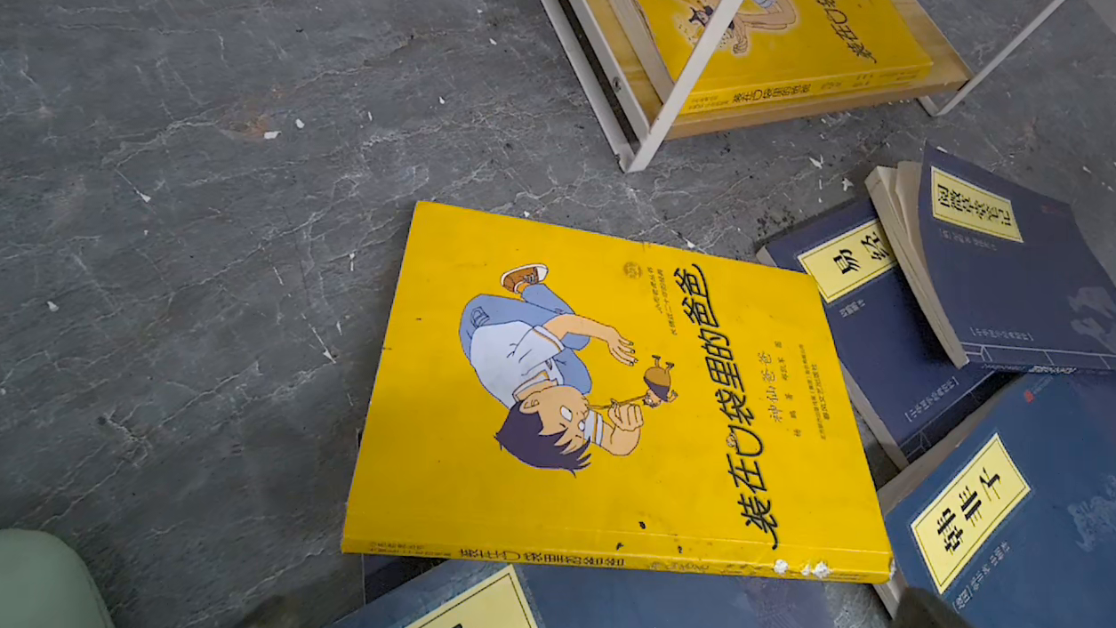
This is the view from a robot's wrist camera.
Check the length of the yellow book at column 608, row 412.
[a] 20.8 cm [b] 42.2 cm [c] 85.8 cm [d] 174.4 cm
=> a
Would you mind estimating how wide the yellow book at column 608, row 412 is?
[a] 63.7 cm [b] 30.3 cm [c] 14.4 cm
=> c
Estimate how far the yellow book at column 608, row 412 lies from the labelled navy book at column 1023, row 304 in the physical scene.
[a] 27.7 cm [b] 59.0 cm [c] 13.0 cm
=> a
